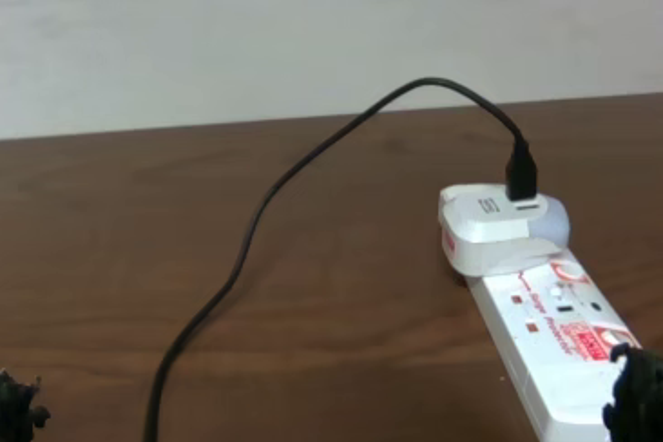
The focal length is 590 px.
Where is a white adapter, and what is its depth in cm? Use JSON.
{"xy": [555, 325], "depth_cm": 30.2}
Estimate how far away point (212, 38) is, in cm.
57.8
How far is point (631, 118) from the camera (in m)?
0.56
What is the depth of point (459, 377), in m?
0.31
